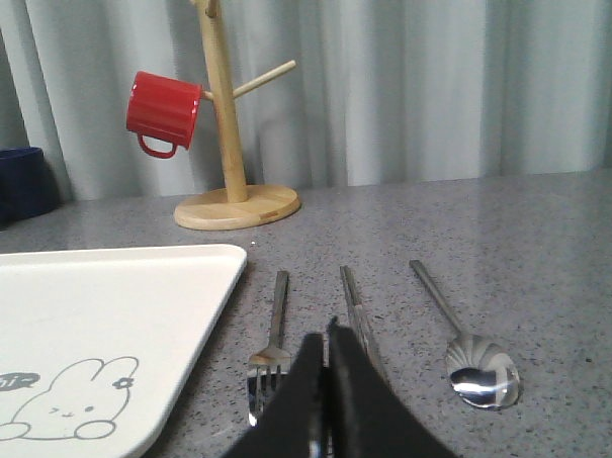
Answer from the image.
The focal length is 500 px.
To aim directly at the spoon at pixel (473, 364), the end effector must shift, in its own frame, down.
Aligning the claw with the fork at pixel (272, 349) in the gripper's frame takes 1.2 in to the left and 3.7 in down.
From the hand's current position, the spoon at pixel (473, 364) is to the right.
